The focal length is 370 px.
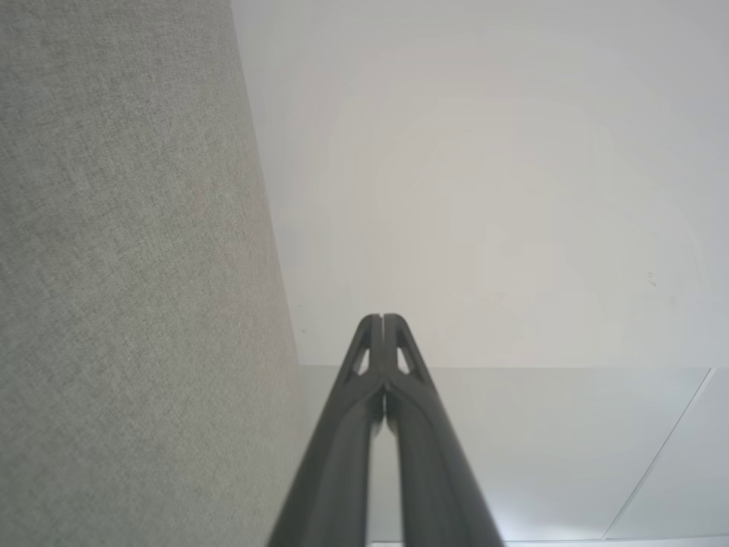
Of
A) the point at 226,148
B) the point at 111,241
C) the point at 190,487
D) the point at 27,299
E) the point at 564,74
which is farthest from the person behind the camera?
the point at 564,74

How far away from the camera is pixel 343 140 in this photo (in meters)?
0.504

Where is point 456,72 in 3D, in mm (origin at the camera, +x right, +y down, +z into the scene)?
(113, -246, 454)

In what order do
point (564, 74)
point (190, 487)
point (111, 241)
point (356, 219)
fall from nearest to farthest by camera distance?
point (111, 241) < point (190, 487) < point (564, 74) < point (356, 219)

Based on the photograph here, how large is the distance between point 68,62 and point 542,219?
52.5 centimetres

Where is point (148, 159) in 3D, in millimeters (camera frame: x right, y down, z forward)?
(-117, -62, 210)

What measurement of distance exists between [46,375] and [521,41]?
52.8 cm

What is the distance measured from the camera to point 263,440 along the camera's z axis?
372 mm

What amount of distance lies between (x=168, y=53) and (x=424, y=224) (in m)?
0.383

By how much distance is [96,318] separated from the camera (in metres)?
0.170

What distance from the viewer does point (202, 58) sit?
0.283 metres

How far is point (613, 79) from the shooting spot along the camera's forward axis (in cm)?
43.5

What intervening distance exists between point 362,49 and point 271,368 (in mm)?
390

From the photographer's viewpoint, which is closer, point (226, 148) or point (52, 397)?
point (52, 397)

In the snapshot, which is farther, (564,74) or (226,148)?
(564,74)

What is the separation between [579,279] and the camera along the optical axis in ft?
1.842

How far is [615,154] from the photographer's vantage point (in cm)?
47.1

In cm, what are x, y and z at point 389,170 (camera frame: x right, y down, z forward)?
(3.5, -14.1, 51.6)

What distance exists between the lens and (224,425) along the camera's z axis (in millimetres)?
287

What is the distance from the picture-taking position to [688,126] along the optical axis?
0.446 metres

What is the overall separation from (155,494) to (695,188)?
681mm

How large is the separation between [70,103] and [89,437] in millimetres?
144

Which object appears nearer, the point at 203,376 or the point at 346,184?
the point at 203,376
